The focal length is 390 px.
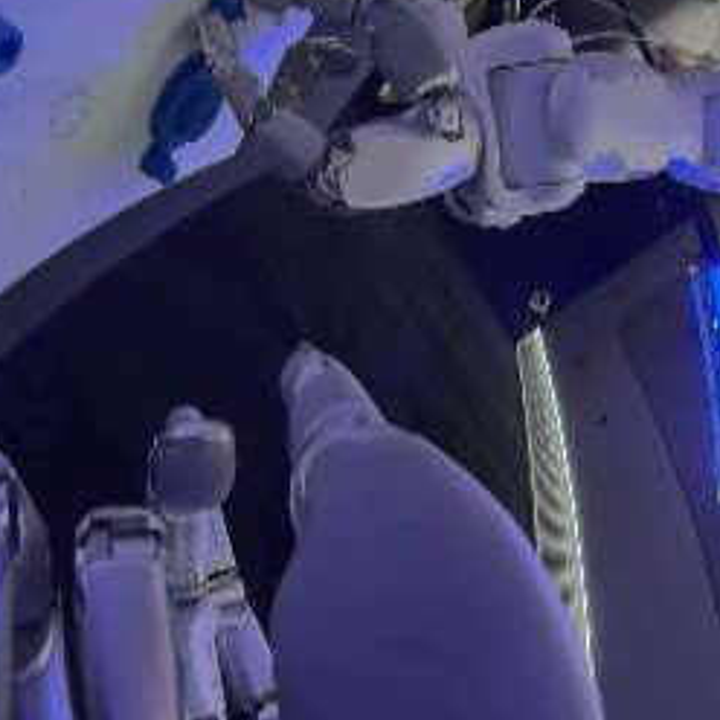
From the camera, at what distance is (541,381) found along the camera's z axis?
3207mm

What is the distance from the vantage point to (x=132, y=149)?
0.226 m

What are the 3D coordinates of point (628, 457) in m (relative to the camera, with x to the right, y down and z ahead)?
(1.697, 0.377, 2.147)

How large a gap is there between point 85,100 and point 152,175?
3.77 inches

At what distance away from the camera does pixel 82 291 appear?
0.298m

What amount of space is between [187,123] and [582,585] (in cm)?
236.7

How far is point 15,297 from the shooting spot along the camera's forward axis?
0.693ft

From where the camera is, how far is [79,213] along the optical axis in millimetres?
212

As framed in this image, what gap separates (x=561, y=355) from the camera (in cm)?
319.5

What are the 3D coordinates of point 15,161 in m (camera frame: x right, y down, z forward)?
(-0.152, -0.087, 0.134)

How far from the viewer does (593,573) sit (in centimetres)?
187.9

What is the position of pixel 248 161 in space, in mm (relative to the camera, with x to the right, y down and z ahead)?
(-142, -223, 508)

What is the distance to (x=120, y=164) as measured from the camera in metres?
0.224

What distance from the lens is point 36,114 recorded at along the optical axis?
0.131 meters

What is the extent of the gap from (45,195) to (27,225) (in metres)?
0.017
